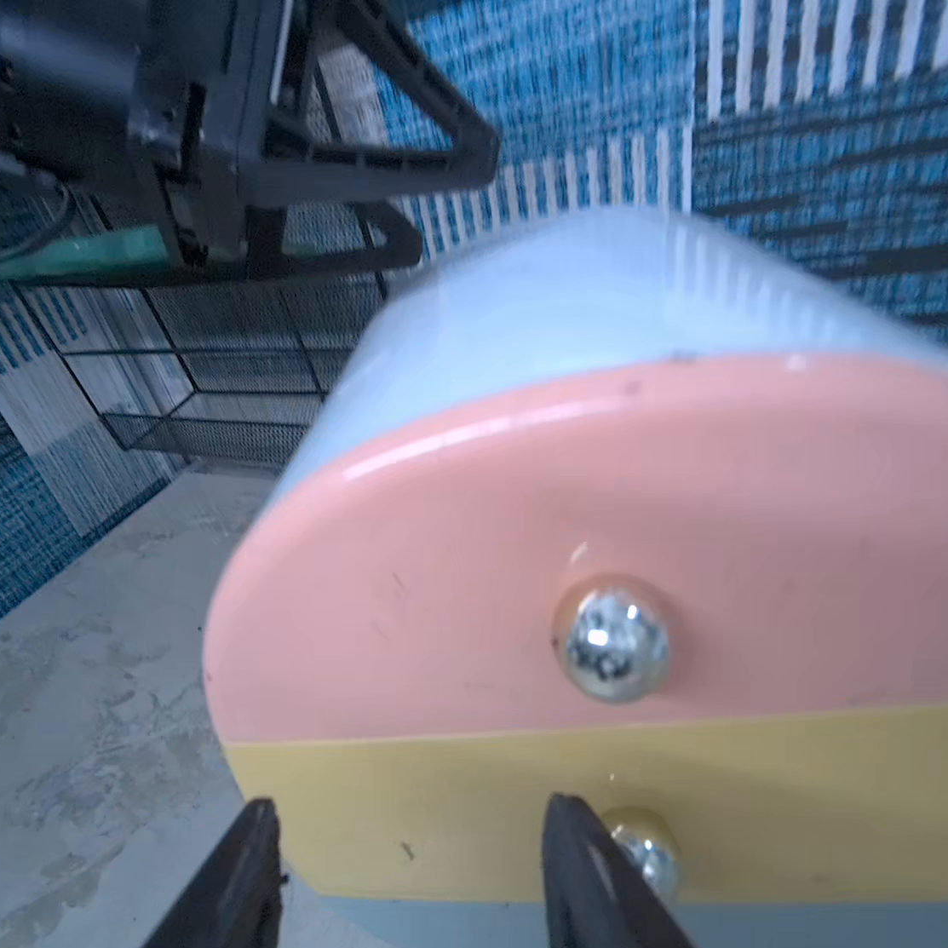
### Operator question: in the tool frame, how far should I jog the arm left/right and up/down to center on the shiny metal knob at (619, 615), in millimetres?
32 to the right / 33 up

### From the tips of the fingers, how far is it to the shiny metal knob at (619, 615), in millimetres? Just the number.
47

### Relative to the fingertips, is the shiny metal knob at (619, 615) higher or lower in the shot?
higher

